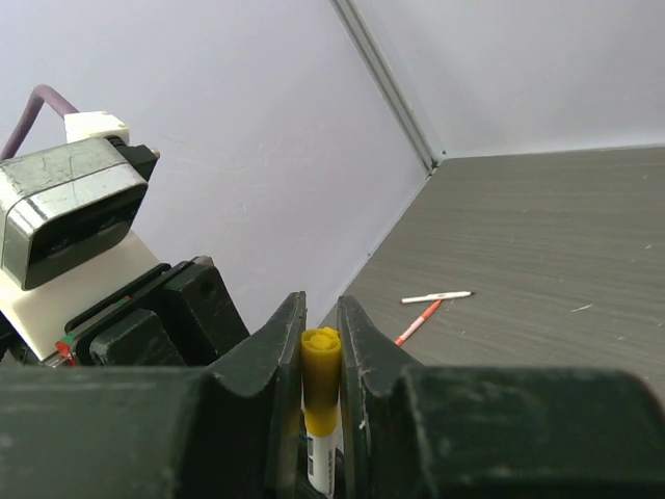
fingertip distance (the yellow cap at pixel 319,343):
3 centimeters
